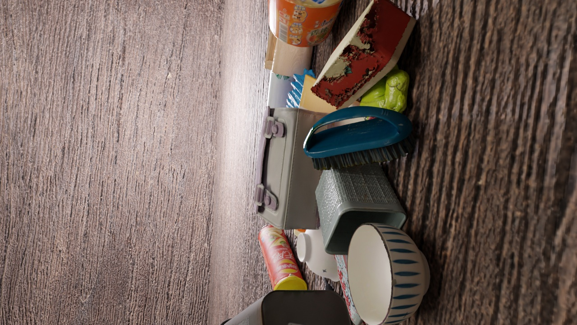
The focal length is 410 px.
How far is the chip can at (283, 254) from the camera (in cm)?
94.8
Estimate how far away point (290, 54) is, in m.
0.861
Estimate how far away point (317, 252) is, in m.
0.691
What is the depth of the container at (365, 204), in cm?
56.6
